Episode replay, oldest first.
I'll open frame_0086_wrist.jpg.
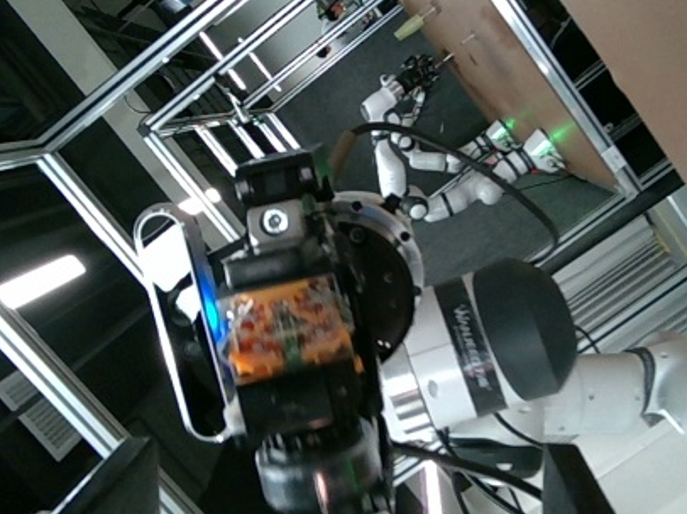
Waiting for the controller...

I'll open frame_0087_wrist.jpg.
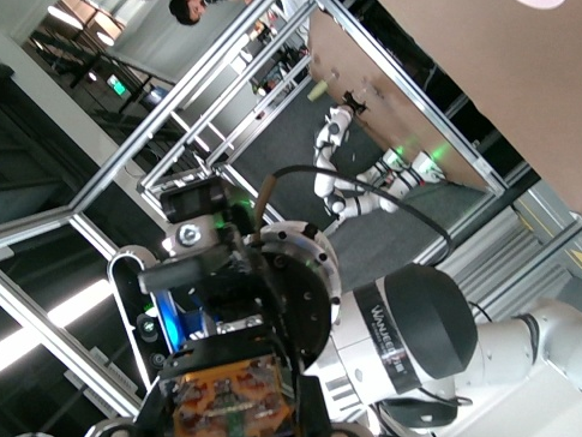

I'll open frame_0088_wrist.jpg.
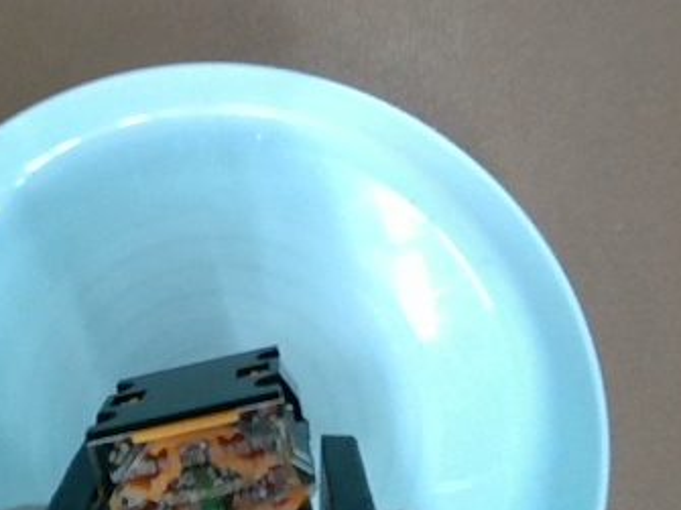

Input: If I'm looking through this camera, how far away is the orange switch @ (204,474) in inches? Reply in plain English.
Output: The z-distance from the camera to the orange switch @ (204,474) is 5.1 inches.
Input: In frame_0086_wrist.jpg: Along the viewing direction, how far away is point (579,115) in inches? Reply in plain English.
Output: The camera sees point (579,115) at a depth of 83.5 inches.
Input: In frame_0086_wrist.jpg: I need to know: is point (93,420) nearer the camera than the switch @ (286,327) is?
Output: no
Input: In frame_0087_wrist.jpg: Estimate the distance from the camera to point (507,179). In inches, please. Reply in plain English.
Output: The distance between the camera and point (507,179) comes out to 84.9 inches.
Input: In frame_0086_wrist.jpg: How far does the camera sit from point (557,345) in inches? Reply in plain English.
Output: From the lens, point (557,345) is about 17.2 inches away.
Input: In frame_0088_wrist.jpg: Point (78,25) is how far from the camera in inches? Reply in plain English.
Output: Point (78,25) lies at roughly 7.6 inches from the camera.
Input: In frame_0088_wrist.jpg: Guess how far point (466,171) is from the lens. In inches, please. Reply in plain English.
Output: The distance between the lens and point (466,171) is 7.3 inches.
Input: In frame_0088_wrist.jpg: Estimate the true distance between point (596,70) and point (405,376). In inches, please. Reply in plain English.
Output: A string stretched from point (596,70) to point (405,376) would measure 3.6 inches.
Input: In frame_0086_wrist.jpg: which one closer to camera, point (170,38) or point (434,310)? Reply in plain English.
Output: Of point (170,38) and point (434,310), the lower depth value goes to point (434,310).
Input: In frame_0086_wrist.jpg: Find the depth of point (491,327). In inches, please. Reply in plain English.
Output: The camera sees point (491,327) at a depth of 17.5 inches.
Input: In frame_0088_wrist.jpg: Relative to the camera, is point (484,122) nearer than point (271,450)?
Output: no
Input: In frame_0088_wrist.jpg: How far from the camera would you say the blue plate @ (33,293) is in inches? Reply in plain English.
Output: The depth of the blue plate @ (33,293) is 7.6 inches.
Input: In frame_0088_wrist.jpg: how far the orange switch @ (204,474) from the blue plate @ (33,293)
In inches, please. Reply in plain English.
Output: The vector from the orange switch @ (204,474) to the blue plate @ (33,293) has a length of 3.4 inches.
